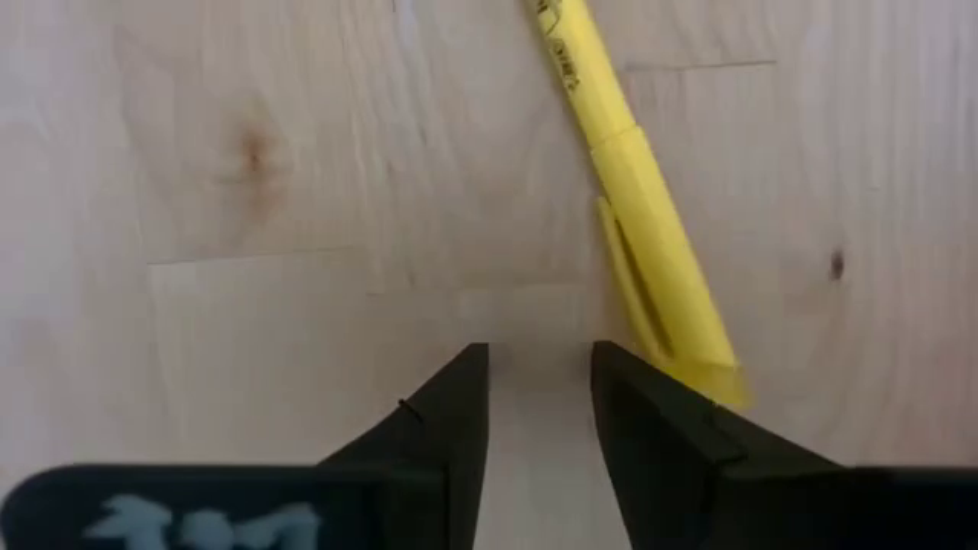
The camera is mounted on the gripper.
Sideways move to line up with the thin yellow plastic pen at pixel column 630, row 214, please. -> That's 1.8 centimetres right.
